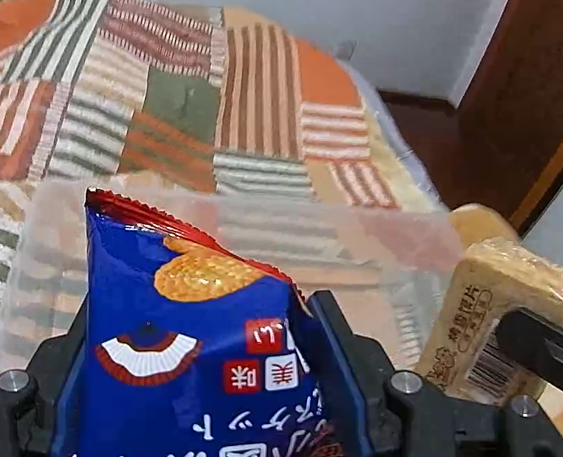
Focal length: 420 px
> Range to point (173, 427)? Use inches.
around 3.2 in
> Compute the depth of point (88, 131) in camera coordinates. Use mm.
around 404 mm
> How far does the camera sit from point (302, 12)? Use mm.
around 1513 mm
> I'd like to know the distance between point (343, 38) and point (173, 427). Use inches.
around 72.2 in
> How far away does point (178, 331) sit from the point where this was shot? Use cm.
around 9.5 cm
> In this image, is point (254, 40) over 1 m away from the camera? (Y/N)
N
